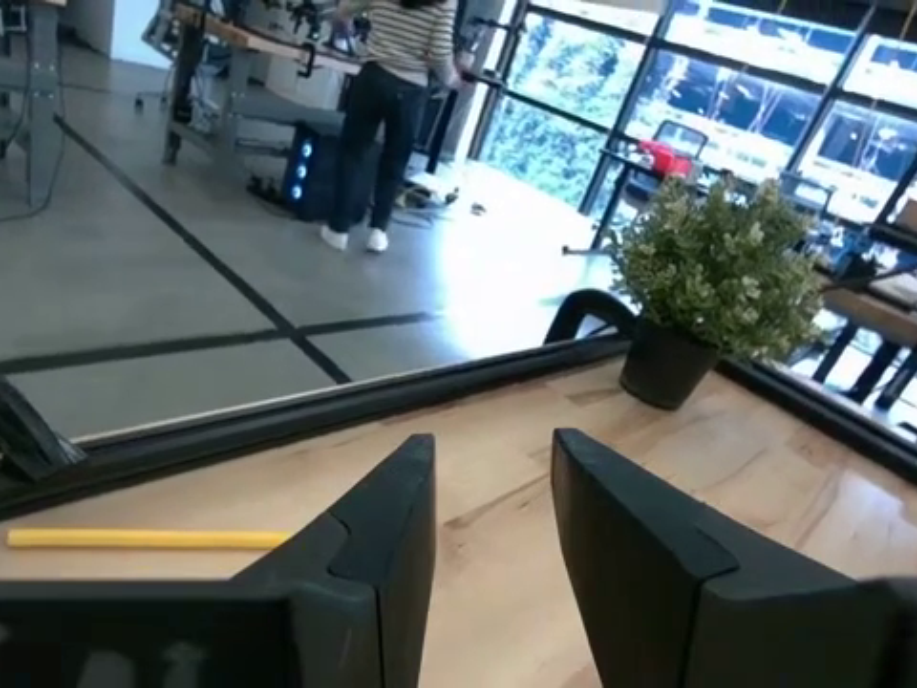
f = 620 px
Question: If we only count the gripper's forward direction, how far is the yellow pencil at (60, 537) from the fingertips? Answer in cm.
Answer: 12.3

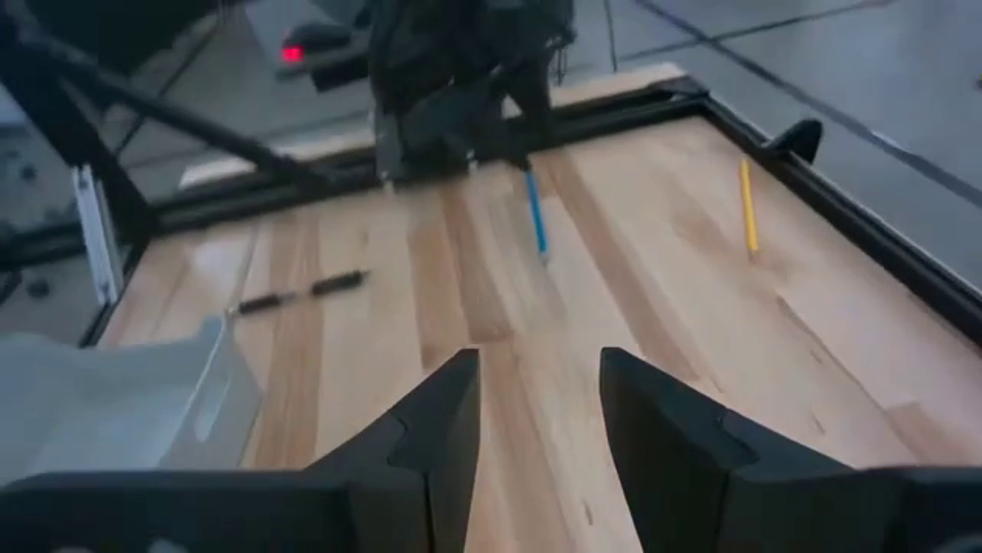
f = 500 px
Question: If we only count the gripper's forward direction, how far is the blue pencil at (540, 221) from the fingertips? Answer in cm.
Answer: 42.2

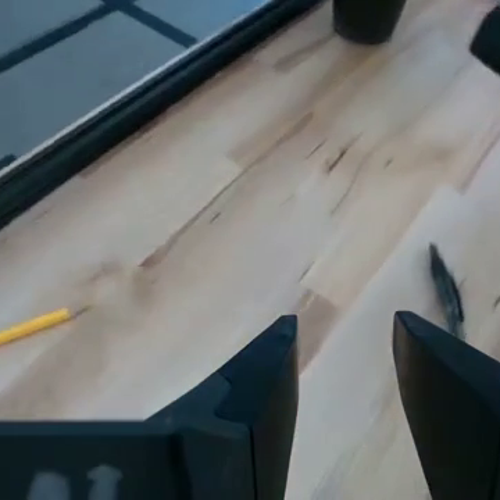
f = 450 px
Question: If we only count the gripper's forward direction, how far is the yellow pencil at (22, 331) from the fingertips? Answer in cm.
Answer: 14.0

